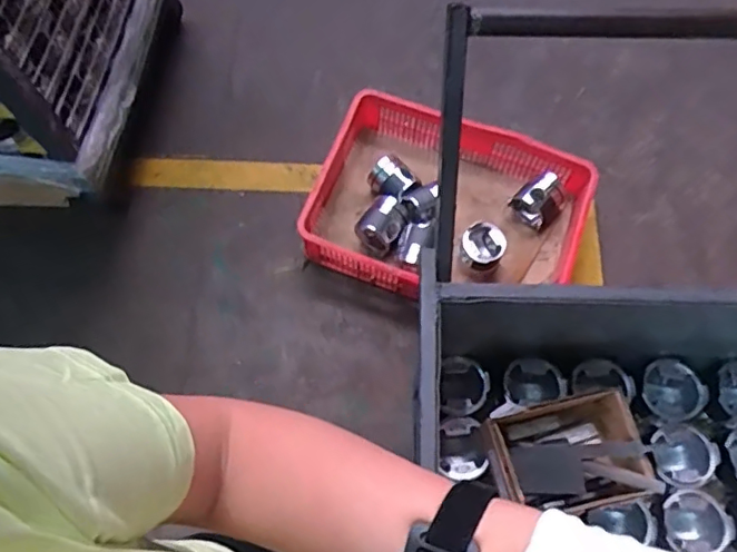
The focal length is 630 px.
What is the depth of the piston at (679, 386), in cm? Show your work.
Edge pixels: (641, 390), (708, 390)
Real size ≈ 10.8 cm
Size in pixels = 708 - 641 = 67 px
Depth = focal length * real size / size in pixels = 630 * 10.8 / 67 = 101.6 cm
